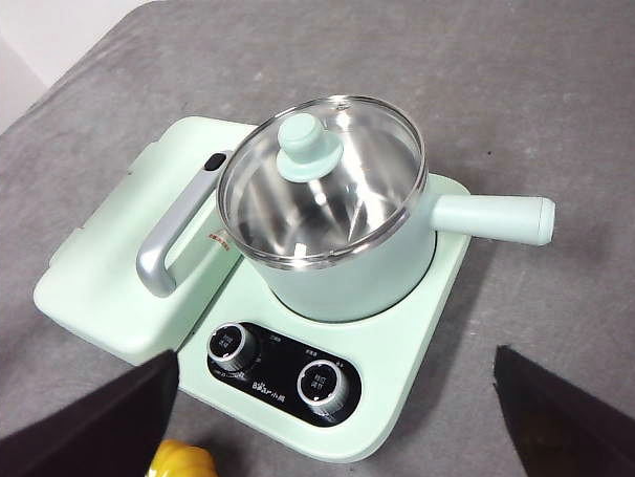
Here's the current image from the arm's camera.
After a horizontal flip of the image, would the lid sit on the right side of the yellow pumpkin?

no

Suppose the picture is rotated 180 degrees. Which side of the gripper would the yellow pumpkin then be on, right or left?

right

